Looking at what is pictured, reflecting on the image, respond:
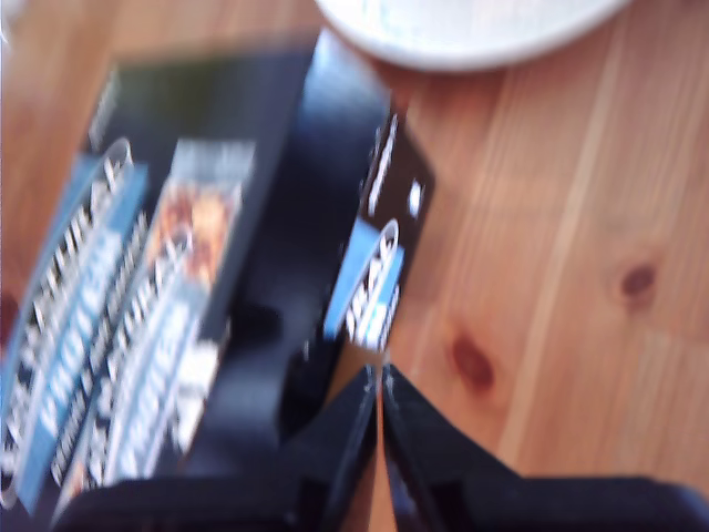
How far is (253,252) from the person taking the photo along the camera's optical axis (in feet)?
0.571

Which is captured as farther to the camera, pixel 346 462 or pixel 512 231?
pixel 512 231

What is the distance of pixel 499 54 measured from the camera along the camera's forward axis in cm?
23.2

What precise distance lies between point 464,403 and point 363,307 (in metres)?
0.079

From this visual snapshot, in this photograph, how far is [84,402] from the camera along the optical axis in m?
0.206

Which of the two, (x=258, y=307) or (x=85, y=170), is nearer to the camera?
(x=258, y=307)

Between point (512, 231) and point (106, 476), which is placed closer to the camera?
point (106, 476)

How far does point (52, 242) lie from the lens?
237 mm

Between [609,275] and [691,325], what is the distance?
0.039 meters

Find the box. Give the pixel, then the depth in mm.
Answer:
(223, 278), 177 mm

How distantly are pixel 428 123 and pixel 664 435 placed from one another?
190 millimetres

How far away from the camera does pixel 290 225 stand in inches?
7.02

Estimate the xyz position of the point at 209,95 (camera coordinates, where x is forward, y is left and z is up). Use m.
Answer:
(0.200, 0.061, 0.070)

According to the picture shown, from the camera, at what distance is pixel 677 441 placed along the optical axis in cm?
21.7

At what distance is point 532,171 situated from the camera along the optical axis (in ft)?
0.840

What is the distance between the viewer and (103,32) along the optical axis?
37.8 centimetres

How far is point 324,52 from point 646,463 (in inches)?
8.50

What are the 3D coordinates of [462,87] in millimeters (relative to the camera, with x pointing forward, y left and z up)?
(276, -55, 102)
